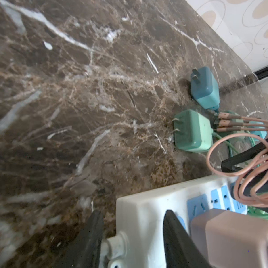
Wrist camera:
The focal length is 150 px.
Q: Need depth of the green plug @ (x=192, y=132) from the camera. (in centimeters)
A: 16.6
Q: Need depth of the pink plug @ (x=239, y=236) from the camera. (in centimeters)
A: 9.7
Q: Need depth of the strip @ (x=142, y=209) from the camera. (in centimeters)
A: 9.7
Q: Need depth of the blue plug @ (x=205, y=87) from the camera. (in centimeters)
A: 21.0
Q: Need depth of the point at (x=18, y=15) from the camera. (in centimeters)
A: 10.4
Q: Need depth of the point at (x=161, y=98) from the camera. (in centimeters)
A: 18.4
